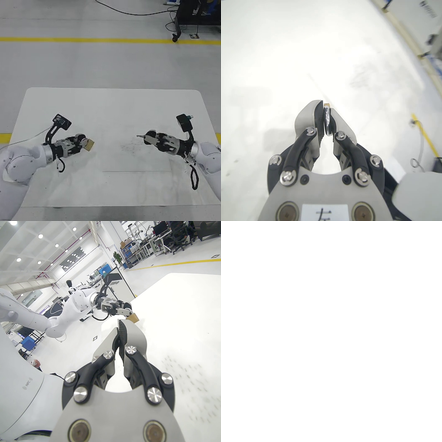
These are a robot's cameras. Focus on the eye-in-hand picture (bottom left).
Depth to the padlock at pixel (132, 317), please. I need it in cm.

Estimated at 36 cm.

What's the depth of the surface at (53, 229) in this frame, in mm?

Estimated at 3618 mm.

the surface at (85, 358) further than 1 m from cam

yes

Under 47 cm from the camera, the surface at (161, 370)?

yes

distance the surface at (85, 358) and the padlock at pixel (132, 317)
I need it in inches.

I'd say 78 in.

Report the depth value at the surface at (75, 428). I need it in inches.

It's roughly 2 in from the lens.

